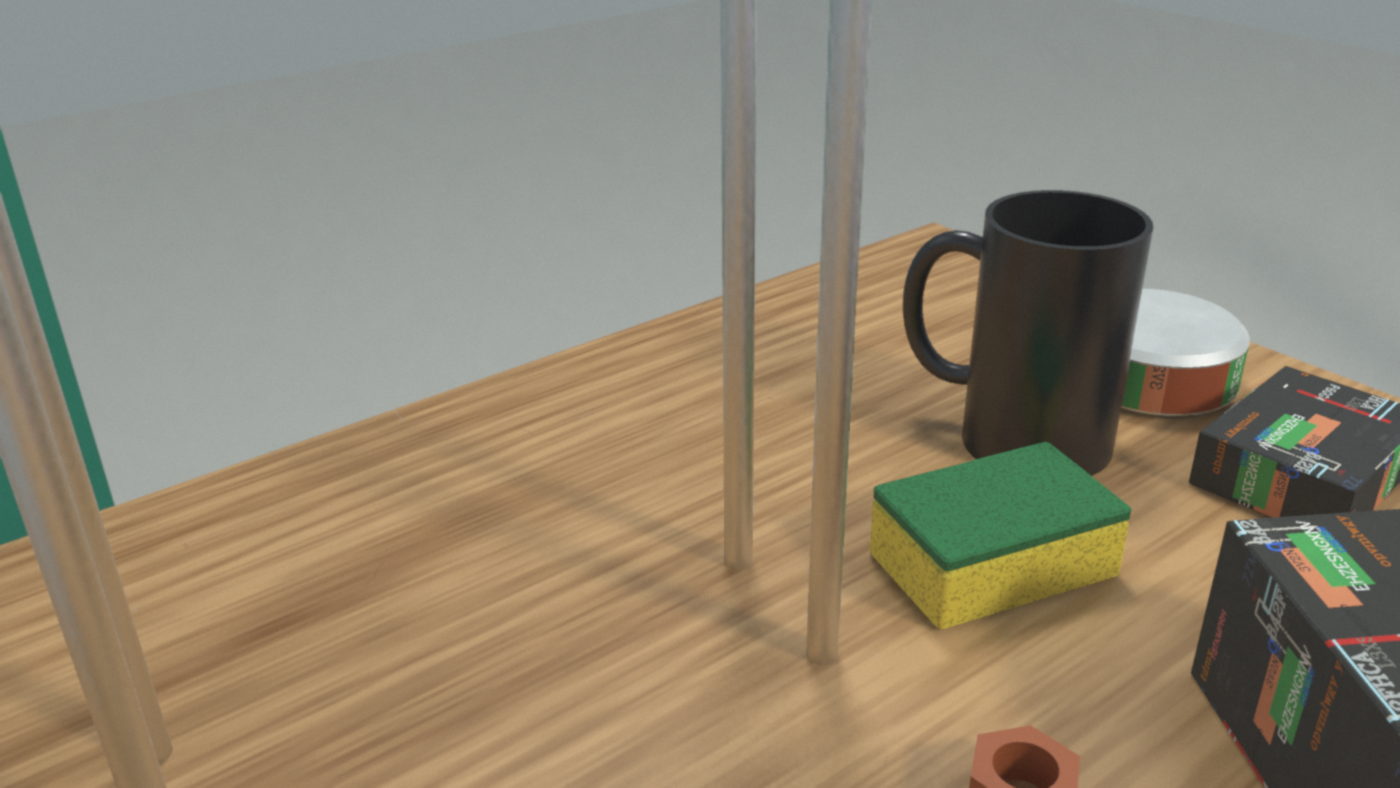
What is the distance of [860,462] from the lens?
57.2 centimetres

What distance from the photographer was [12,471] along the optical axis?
28.7cm

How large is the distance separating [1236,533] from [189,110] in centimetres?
441.6

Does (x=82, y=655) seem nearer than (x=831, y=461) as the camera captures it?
Yes

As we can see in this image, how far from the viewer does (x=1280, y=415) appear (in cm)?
54.9

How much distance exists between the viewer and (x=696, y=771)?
16.06 inches

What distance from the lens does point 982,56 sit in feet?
15.459

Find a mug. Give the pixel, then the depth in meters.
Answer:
(1043, 321), 0.519 meters

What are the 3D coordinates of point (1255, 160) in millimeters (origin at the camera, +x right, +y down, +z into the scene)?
(1638, -689, 3611)

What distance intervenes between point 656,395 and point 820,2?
17.449ft

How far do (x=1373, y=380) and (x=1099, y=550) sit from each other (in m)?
2.297

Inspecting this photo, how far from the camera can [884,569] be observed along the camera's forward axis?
0.501 meters

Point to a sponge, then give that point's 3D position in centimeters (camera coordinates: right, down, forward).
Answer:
(997, 533), at (11.3, 5.3, 46.4)

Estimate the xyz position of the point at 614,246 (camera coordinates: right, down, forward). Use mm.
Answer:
(-217, -375, 3111)

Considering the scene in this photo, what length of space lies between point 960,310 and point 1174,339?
0.141 meters

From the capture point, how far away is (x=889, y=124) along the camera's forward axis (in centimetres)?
397.3

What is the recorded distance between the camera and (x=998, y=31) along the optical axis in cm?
506.3

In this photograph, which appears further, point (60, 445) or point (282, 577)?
point (282, 577)

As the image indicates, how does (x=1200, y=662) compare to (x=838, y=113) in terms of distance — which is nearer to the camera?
(x=838, y=113)
